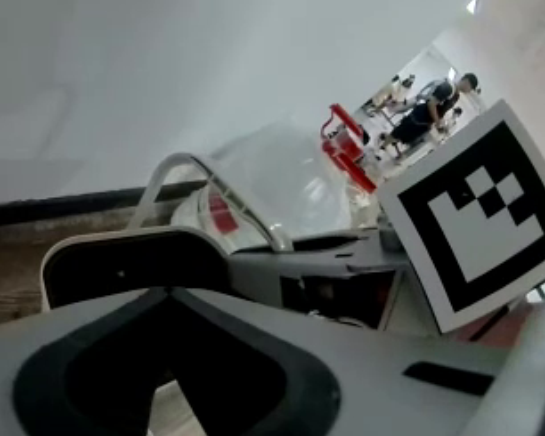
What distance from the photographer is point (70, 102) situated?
9.43 inches

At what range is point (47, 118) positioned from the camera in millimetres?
235

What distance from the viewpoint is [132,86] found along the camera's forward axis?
0.285 m

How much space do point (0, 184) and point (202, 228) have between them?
1.434 feet

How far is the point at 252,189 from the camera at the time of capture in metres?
0.551

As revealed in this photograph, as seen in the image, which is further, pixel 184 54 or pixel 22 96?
pixel 184 54

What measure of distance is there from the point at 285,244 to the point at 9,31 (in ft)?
0.966

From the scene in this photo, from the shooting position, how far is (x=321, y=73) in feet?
1.894

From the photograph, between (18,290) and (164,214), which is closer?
(18,290)

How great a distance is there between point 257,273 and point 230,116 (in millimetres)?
422

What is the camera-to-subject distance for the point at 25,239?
1.322 feet

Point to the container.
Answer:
[129, 266]

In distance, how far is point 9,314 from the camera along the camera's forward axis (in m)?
0.348

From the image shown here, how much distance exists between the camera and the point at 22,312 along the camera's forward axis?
36.9cm

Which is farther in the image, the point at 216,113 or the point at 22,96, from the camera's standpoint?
the point at 216,113

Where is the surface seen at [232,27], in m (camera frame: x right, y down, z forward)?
(-0.035, -0.245, 0.298)

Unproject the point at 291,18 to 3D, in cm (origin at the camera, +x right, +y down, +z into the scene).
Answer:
(4.9, -28.7, 34.8)

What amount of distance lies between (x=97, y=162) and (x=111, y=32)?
268 millimetres
